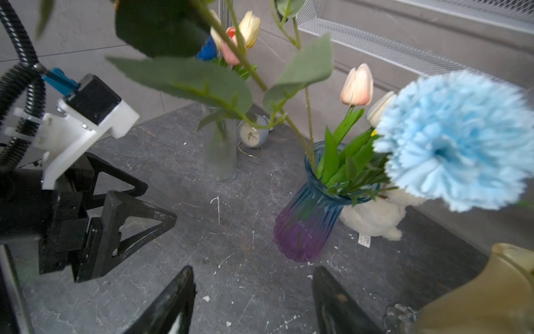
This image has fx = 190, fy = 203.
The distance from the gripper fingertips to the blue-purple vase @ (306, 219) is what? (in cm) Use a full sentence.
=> From the end effector fingertips to the blue-purple vase @ (306, 219) it is 21.6 centimeters.
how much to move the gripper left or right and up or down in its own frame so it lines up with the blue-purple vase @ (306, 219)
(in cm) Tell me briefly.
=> Shift 7.6 centimeters to the right and 11.3 centimeters down.
